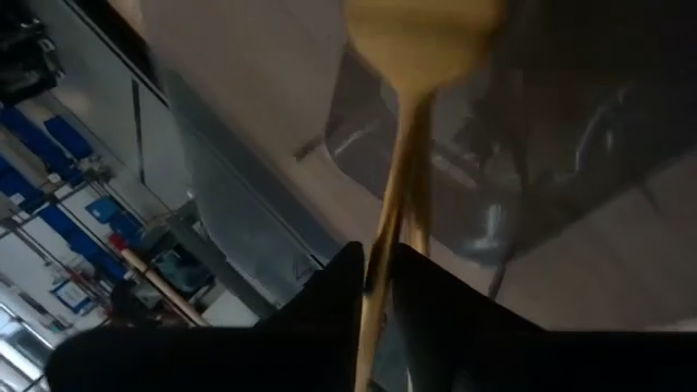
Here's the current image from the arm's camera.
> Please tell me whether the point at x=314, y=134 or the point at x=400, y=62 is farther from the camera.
the point at x=314, y=134
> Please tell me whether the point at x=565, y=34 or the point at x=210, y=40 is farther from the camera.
the point at x=210, y=40
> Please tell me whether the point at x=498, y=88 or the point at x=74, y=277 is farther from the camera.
the point at x=74, y=277
